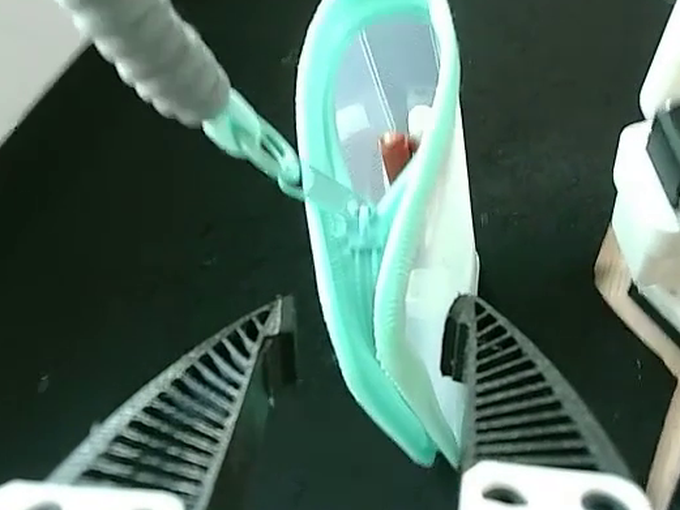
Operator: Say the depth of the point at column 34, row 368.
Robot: 48.7 cm
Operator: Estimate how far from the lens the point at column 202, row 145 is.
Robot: 57.2 cm
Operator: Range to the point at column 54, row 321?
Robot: 50.7 cm
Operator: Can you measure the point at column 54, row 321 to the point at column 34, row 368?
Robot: 4.1 cm
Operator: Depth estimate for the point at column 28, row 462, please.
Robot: 46.2 cm
